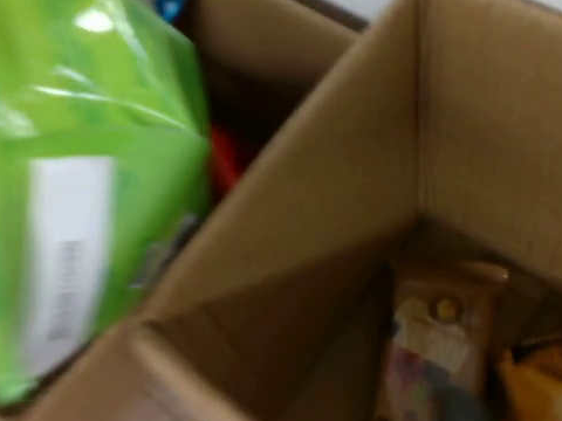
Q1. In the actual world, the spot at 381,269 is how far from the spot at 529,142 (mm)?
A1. 152 millimetres.

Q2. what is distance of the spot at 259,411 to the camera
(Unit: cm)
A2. 35.4 centimetres.

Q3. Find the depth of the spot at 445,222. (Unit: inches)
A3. 15.8 inches.

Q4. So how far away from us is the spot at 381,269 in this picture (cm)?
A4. 41.6 centimetres.

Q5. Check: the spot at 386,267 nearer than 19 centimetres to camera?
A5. No.

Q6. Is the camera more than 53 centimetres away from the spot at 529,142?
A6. No.

